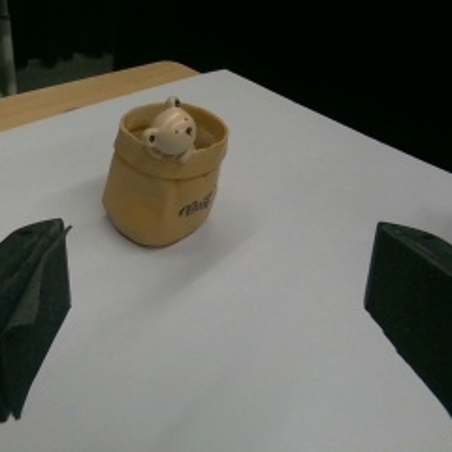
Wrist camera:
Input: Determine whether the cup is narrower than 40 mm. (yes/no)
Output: no
